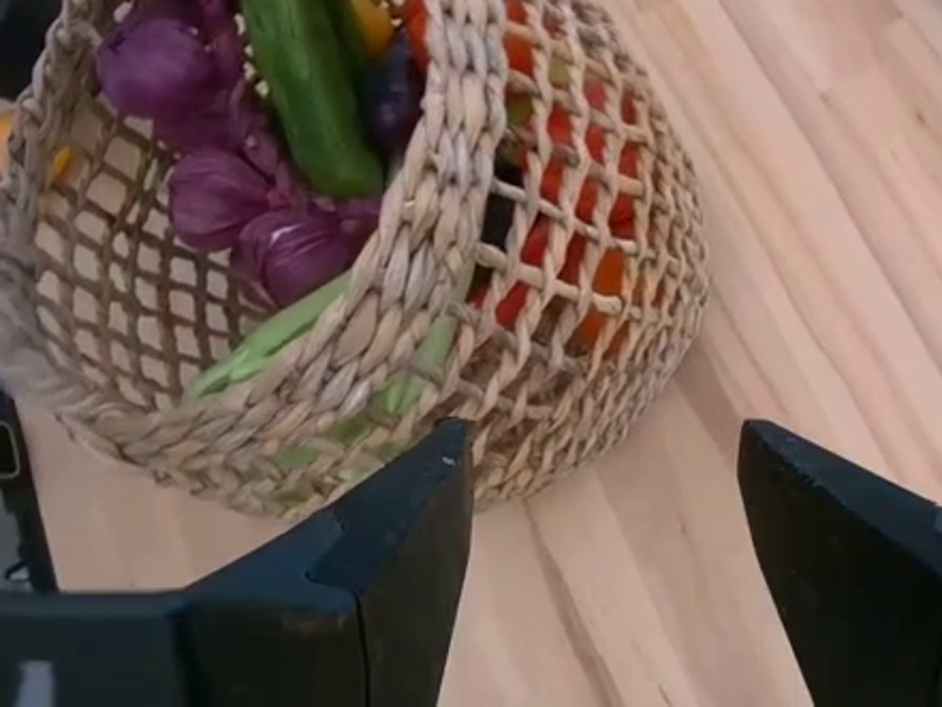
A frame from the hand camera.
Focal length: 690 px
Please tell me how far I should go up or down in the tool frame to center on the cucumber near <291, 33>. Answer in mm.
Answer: It's 70 mm up in the gripper's frame.
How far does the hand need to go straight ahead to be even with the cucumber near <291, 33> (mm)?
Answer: It's 244 mm.
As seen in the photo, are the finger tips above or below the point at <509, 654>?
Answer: The finger tips appear above the point at <509, 654> in the photo.
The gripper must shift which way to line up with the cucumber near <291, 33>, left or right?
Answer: Left, judging by the image.
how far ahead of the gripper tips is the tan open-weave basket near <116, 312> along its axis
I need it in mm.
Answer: 260 mm from the fingertips.
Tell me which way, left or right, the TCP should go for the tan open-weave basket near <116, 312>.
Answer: From what I can see, left.
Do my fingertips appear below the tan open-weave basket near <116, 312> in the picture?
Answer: Yes.
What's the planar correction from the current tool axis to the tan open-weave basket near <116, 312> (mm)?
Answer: Go 248 mm left and 71 mm down.
